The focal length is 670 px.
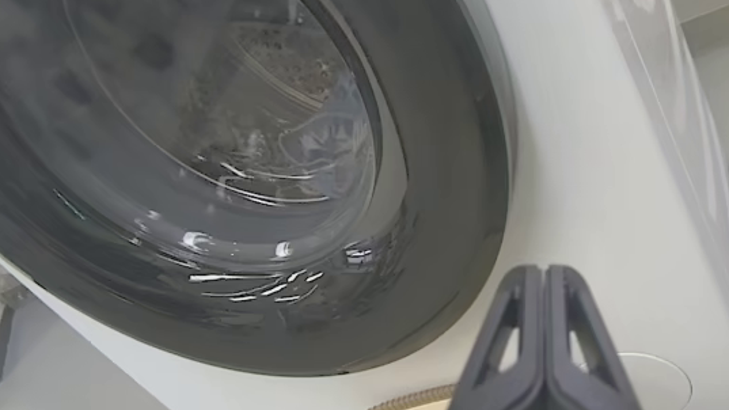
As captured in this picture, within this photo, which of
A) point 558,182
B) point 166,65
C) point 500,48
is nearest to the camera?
point 500,48

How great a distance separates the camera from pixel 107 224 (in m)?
0.620

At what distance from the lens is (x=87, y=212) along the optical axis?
2.026 ft

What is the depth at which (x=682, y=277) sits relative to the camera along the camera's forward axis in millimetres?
459

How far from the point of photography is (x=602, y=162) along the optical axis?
0.423 meters

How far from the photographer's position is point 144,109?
595mm

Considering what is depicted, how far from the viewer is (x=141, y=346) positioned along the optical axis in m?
0.715

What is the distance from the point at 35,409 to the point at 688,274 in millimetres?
1477

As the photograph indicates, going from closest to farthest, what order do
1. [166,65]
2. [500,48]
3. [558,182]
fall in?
[500,48]
[558,182]
[166,65]

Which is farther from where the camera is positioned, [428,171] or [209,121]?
[209,121]

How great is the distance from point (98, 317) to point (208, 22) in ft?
0.934

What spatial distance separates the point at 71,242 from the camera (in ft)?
2.025

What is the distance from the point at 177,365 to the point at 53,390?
1000mm

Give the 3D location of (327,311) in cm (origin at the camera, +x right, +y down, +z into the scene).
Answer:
(-2.9, 8.7, 55.8)

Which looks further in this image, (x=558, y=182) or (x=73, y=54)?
(x=73, y=54)

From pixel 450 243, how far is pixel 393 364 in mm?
211

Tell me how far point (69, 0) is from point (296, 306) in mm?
276

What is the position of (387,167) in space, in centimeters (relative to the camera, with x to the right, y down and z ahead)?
(1.5, -2.4, 45.1)

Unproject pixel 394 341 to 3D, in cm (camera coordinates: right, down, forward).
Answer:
(2.3, 10.9, 53.5)

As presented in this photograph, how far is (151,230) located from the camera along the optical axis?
0.626m

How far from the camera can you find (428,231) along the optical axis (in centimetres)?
45.4

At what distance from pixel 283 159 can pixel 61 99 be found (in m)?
0.173

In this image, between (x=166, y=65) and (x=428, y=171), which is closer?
(x=428, y=171)
